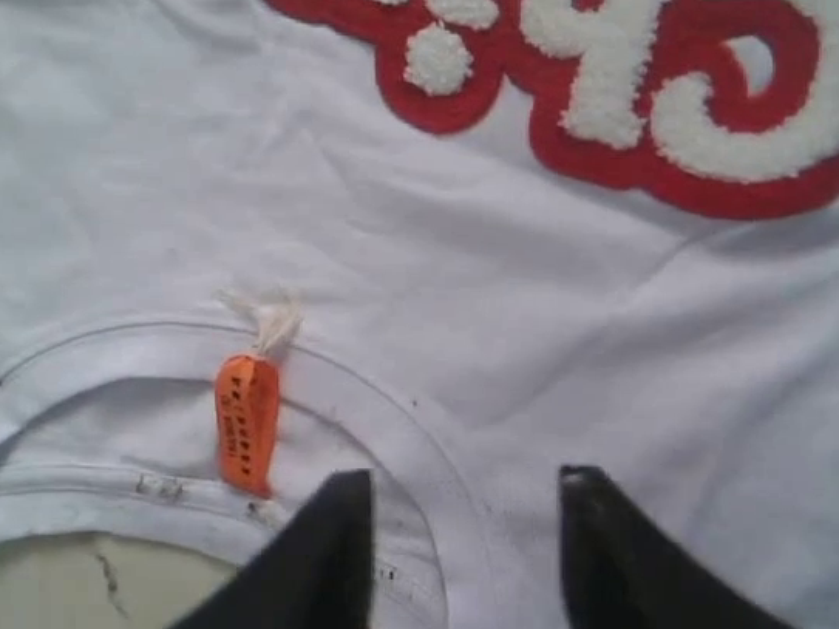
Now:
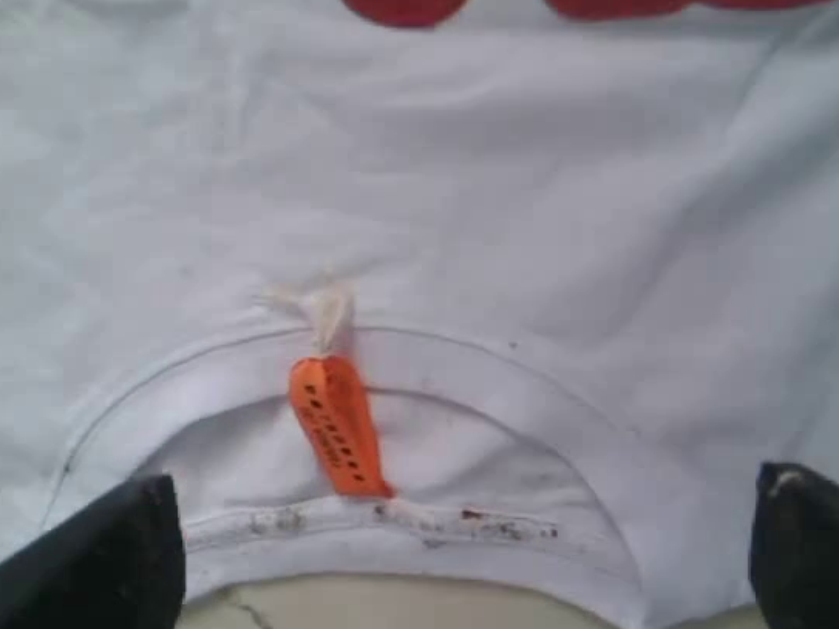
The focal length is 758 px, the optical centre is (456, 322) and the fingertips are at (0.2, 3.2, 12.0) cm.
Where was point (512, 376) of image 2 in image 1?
[404, 428]
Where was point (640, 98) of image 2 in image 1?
[577, 244]
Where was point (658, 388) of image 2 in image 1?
[516, 477]
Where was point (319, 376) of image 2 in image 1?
[247, 373]
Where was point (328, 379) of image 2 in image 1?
[253, 379]
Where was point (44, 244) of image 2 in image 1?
[61, 191]
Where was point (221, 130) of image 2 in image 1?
[247, 154]
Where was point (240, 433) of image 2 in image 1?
[161, 402]
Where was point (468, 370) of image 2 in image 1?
[371, 411]
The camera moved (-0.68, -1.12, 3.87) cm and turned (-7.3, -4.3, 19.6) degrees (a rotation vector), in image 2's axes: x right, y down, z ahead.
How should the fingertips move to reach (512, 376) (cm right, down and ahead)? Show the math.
In image 1: (404, 428)
Lens distortion: small
With the camera's turn undone = (404, 428) rotated by (7.3, 4.3, -19.6) degrees = (482, 334)
Shift in y = 334 - 376 = -42 px
Pixels from centre = 334 - 322 = 12 px
Depth = (focal length * move down - pixels from centre * move ahead) / shift = (758 * (-1.12) - 12 * 3.87) / (-42) = (-848.96 - 46.44) / (-42) = -895.4 / (-42) = 21.3 cm
Right of the camera = (x - centre x) * depth / focal length = (512 - 456) * 21.3 / 758 = 1.6 cm
Down from the camera = (y - centre y) * depth / focal length = (376 - 322) * 21.3 / 758 = 1.5 cm
Offset = (right, down, depth) - fingertips = (1.6, 1.5, 21.3) - (0.2, 3.2, 12.0) = (1.4, -1.7, 9.3) cm
Would the fingertips close on that exact spot? no
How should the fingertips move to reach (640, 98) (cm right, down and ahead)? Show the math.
In image 1: (577, 244)
Lens distortion: small
With the camera's turn undone = (577, 244) rotated by (7.3, 4.3, -19.6) degrees = (587, 97)
Shift in x = 587 - 640 = -53 px
Pixels from centre = 587 - 456 = 131 px
Depth = (focal length * move right - pixels from centre * move ahead) / shift = (758 * (-0.68) - 131 * 3.87) / (-53) = (-515.44 - 506.97) / (-53) = -1022.41 / (-53) = 19.3 cm
Right of the camera = (x - centre x) * depth / focal length = (640 - 456) * 19.3 / 758 = 4.7 cm
Down from the camera = (y - centre y) * depth / focal length = (98 - 322) * 19.3 / 758 = -5.7 cm
Offset = (right, down, depth) - fingertips = (4.7, -5.7, 19.3) - (0.2, 3.2, 12.0) = (4.5, -8.9, 7.3) cm
Would the fingertips close on that exact spot? no
